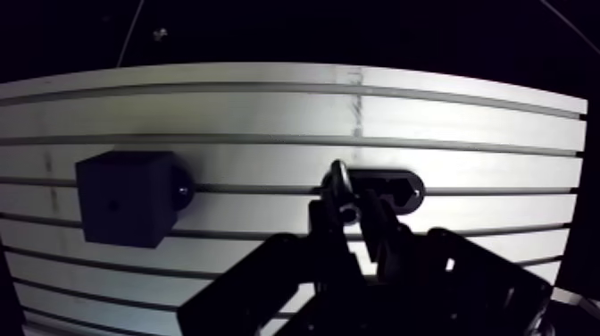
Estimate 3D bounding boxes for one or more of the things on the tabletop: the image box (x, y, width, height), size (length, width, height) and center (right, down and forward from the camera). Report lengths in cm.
1. black plastic block: [76, 151, 101, 97]; [7.9, 7.7, 7.2]; [-15.7, 2.3, 29.5] cm

